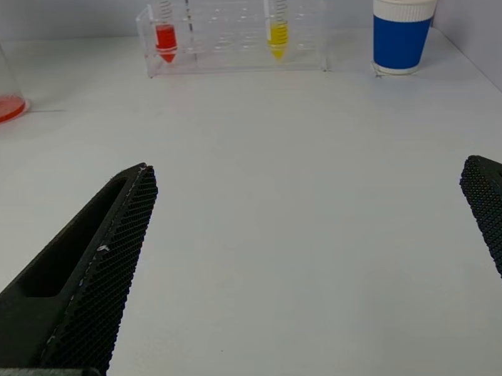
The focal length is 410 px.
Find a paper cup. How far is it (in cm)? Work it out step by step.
Location: (403, 3)
Edges: (373, 30), (428, 30)
Apparent size = 428 − 373 = 55 px
Actual size ≈ 6.3 cm
Distance from the camera = focal length × actual size ÷ apparent size = 410 × 6.3 ÷ 55 = 47.0 cm
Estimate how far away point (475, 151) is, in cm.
37.9
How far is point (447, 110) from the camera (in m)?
0.44
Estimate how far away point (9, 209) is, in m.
0.34
